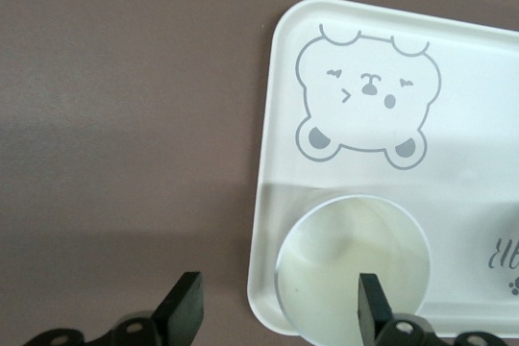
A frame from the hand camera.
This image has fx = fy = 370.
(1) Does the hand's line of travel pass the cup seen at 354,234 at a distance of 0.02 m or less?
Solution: no
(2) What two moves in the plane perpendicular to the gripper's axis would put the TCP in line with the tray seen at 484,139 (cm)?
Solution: In gripper coordinates, pointing the fingers straight at the tray seen at 484,139 calls for a shift of 14 cm to the right and 7 cm up.
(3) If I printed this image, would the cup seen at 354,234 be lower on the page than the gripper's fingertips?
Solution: No.
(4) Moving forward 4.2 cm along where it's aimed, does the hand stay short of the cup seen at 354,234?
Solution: yes
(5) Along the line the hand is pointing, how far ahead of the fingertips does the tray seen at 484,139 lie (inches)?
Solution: 4 in from the fingertips.
